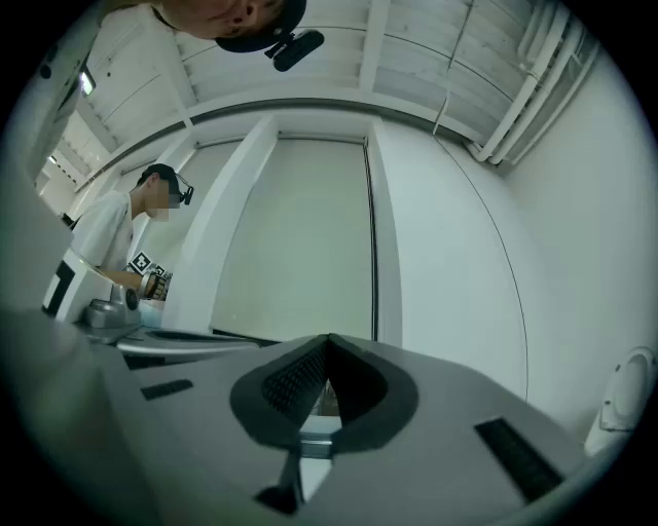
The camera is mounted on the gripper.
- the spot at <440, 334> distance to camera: 41.9 cm.
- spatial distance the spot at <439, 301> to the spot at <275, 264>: 68.5 cm.
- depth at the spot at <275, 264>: 69.6 cm.
